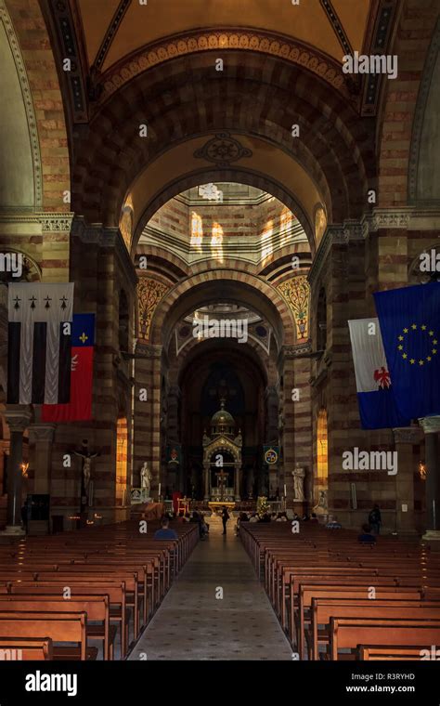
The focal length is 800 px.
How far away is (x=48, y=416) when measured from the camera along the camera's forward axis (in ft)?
62.5

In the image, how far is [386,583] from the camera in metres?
8.53

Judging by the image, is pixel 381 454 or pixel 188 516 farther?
pixel 188 516

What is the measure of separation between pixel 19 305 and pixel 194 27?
11.3 m

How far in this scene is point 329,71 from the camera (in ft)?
78.9

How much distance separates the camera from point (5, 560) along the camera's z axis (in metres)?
10.5

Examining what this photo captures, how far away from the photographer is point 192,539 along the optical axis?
24484mm

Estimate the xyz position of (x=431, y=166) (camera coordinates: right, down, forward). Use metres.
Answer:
(5.70, -5.02, 21.70)

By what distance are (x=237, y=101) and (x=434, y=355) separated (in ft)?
44.4

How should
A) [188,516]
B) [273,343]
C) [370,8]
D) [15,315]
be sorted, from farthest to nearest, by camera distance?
1. [273,343]
2. [188,516]
3. [370,8]
4. [15,315]

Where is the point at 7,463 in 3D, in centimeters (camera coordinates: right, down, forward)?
(-594, 308, 2253)

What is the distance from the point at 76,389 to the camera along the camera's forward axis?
19.1m

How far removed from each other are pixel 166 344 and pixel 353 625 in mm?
38975

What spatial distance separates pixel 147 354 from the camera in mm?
41094

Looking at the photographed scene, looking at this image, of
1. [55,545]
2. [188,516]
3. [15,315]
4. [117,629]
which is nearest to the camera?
[117,629]

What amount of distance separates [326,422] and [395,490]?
7357mm

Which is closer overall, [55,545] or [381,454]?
[55,545]

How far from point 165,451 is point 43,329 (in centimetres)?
3198

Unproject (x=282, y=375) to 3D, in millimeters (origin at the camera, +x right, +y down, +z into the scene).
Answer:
(3320, 1205, 42625)

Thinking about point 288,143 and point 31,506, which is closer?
point 31,506

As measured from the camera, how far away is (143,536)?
1759 centimetres

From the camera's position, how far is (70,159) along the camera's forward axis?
74.5ft

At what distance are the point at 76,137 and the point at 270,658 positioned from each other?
61.1 feet
